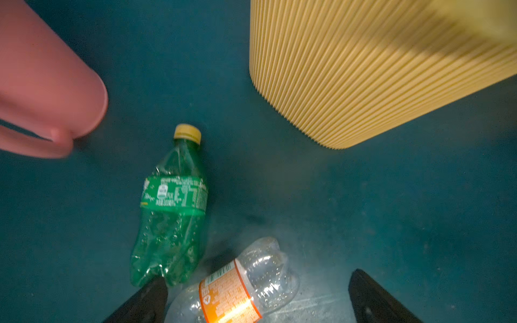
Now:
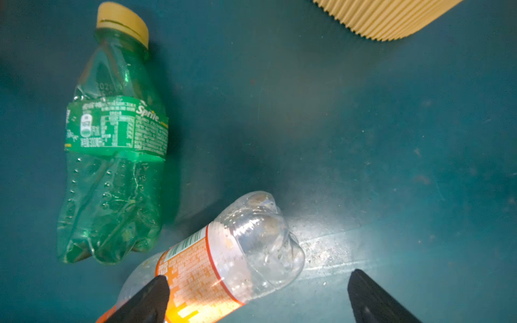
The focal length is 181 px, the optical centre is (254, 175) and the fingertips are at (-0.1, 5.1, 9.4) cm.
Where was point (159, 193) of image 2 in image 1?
[199, 238]
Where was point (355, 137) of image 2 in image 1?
[324, 203]
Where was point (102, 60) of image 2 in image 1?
[177, 154]
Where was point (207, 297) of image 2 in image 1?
[239, 308]
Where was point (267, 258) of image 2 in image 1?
[276, 281]
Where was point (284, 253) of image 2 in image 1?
[287, 278]
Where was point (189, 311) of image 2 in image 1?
[226, 320]
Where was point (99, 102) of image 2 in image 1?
[174, 179]
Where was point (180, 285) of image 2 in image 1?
[220, 300]
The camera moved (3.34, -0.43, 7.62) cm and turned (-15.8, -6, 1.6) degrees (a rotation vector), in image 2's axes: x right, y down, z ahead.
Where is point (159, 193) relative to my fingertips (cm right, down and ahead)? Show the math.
Same point in image 1: (199, 238)
Lens distortion: small
Corrected for the turn = (199, 238) rotated by (15.8, 6, -1.6) degrees = (223, 186)
Parallax in x = 223 - 159 = 64 px
Pixels from centre = 223 - 254 = -31 px
Depth = (focal length × move right - pixels from centre × move ahead) / parallax = (181 × 3.34 - (-31) × 7.62) / 64 = (604.54 - (-236.22)) / 64 = 840.76 / 64 = 13.1 cm
Right of the camera = (x - centre x) × depth / focal length = (159 - 254) × 13.1 / 181 = -6.9 cm
Down from the camera = (y - centre y) × depth / focal length = (193 - 175) × 13.1 / 181 = 1.3 cm
Offset = (right, down, depth) - fingertips = (-6.9, 1.3, 13.1) - (-0.1, 5.1, 9.4) = (-6.8, -3.8, 3.7) cm
Would closing now pinch that exact spot? no
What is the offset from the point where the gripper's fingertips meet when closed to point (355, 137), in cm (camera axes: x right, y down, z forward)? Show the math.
Same point in image 1: (324, 203)
Lens distortion: small, but non-square pixels can throw off triangulation
Depth by eye ≈ 15.6 cm
Right of the camera ≈ 8.7 cm
Down from the camera ≈ -3.1 cm
Offset = (right, down, depth) - fingertips = (8.7, -3.1, 15.6) - (-0.1, 5.1, 9.4) = (8.8, -8.2, 6.2) cm
Would closing now pinch that exact spot? no
